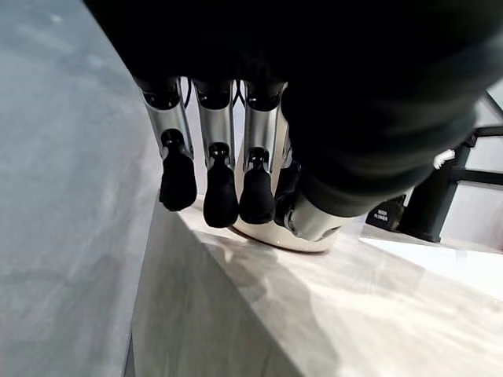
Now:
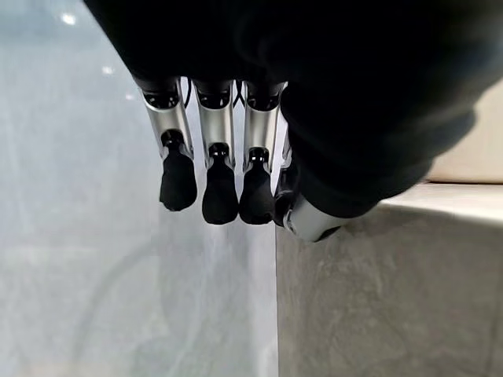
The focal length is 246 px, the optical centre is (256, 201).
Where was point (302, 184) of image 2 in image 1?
on the gripper
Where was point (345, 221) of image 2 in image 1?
on the gripper
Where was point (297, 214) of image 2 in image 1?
on the gripper
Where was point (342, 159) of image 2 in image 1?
on the gripper
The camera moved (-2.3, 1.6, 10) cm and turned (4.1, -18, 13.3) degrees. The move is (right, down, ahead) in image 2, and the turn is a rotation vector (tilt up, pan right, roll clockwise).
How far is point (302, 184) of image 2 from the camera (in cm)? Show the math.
Same point in image 1: it moves with the camera, so can't triangulate
Estimated depth ≈ 8.0 cm
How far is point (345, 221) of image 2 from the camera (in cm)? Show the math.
Same point in image 1: it moves with the camera, so can't triangulate
Estimated depth ≈ 8.8 cm
